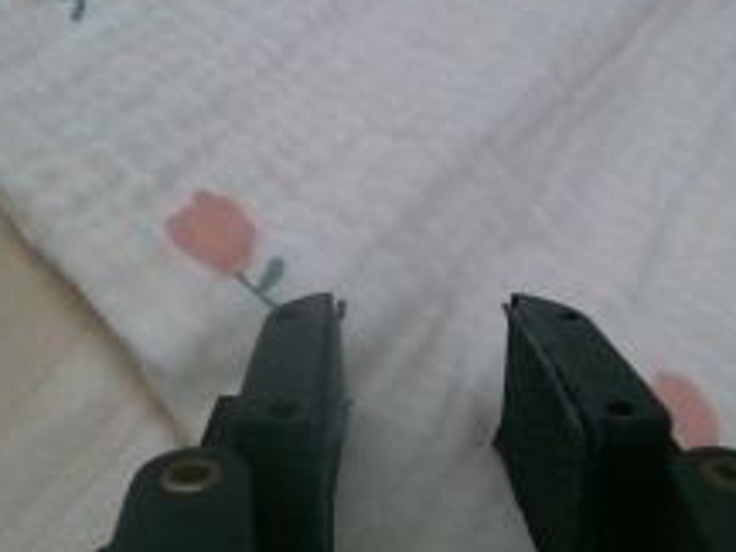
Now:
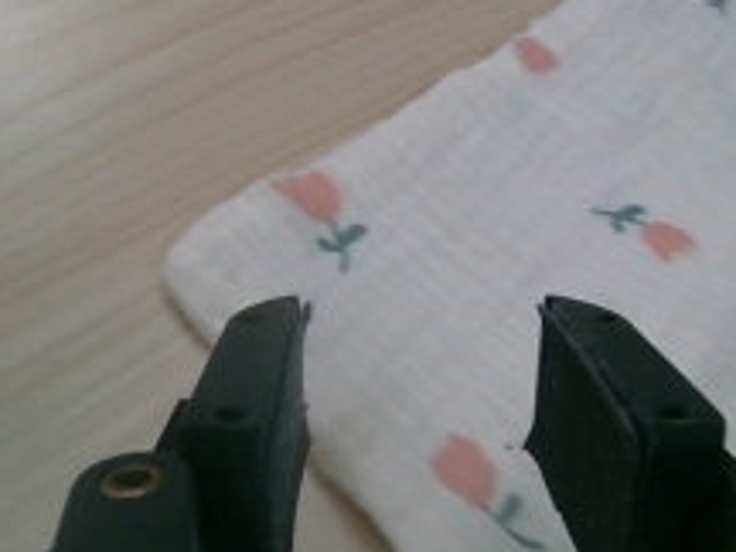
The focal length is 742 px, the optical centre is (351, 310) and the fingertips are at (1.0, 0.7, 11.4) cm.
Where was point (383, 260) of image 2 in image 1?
[130, 5]
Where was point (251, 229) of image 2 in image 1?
out of view
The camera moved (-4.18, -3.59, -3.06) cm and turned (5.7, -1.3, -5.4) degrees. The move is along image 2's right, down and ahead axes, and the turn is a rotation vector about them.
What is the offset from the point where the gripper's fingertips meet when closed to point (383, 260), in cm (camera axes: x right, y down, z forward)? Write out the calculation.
Same point in image 1: (130, 5)
Lens distortion: small
With the camera's turn undone = (130, 5) rotated by (-5.7, 1.3, 5.4) degrees = (181, 72)
Parallax in x = 181 - 383 = -202 px
Pixels from centre = 181 - 351 = -170 px
Depth = (focal length · move right - pixels from centre · move ahead) / parallax = (742 · (-4.18) - (-170) · (-3.06)) / (-202) = (-3101.56 - 520.2) / (-202) = -3621.76 / (-202) = 17.9 cm
Right of the camera = (x - centre x) · depth / focal length = (383 - 351) · 17.9 / 742 = 0.8 cm
Down from the camera = (y - centre y) · depth / focal length = (260 - 310) · 17.9 / 742 = -1.2 cm
Offset = (right, down, depth) - fingertips = (0.8, -1.2, 17.9) - (1.0, 0.7, 11.4) = (-0.2, -1.9, 6.5) cm
Would the fingertips close on that exact spot? no
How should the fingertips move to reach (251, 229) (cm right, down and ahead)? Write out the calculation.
Same point in image 1: out of view, so can't triangulate
Depth by eye ≈ 17.4 cm
Right of the camera = (x - centre x) · depth / focal length = (251 - 351) · 17.4 / 742 = -2.3 cm
Down from the camera = (y - centre y) · depth / focal length = (229 - 310) · 17.4 / 742 = -1.9 cm
Offset = (right, down, depth) - fingertips = (-2.3, -1.9, 17.4) - (1.0, 0.7, 11.4) = (-3.3, -2.6, 6.0) cm
Would the fingertips close on that exact spot? no
